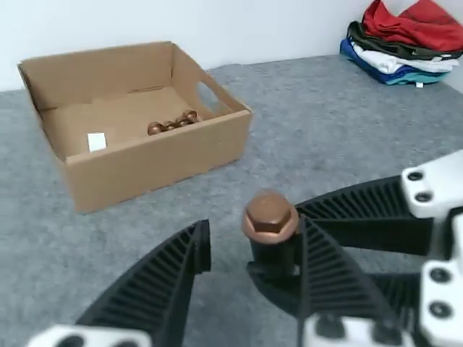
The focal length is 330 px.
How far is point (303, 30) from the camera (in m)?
0.612
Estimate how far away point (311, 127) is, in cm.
46.8
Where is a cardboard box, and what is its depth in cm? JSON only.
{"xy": [116, 90], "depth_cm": 44.8}
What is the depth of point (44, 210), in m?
0.305
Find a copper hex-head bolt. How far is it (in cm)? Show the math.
Pixel: (270, 218)
Endpoints: (251, 239), (287, 201)
Span in pixels = sqrt((287 - 251)^2 + (239 - 201)^2) = 52 px
Physical span: about 1.9 cm
Distance = focal length * physical span / span in pixels = 330 * 1.9 / 52 = 12.1 cm
